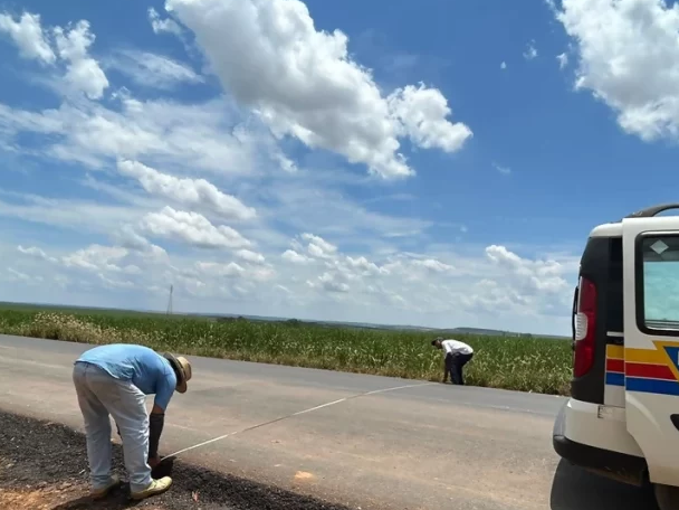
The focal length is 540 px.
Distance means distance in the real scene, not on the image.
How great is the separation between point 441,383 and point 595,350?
7.96m

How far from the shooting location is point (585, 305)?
3.63 metres

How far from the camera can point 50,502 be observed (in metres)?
4.06

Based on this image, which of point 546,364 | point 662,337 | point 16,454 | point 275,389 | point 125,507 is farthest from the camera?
point 546,364

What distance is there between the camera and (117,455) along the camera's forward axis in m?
4.99

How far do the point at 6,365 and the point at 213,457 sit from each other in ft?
27.0

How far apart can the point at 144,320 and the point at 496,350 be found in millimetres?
25695

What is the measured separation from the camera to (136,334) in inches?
879

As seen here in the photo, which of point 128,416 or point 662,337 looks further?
point 128,416

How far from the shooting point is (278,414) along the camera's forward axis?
22.9 feet

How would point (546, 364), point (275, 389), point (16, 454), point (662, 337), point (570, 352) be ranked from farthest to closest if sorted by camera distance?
point (570, 352) → point (546, 364) → point (275, 389) → point (16, 454) → point (662, 337)

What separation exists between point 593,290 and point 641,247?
40 centimetres

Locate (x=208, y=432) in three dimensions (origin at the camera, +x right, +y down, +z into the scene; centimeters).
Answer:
(-146, 200, 591)

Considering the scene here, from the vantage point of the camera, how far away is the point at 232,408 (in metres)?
7.29

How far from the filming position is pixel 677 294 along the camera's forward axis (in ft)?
11.0

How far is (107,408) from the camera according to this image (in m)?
4.14

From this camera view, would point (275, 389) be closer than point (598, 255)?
No

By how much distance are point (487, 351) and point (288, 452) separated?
15.1m

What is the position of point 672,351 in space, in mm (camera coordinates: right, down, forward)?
(2056, 608, 3254)

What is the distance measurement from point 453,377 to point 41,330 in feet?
59.3

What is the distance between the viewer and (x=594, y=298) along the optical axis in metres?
3.59

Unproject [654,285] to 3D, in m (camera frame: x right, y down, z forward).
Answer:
(2.02, 0.21, 3.42)

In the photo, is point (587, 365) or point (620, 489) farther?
point (620, 489)
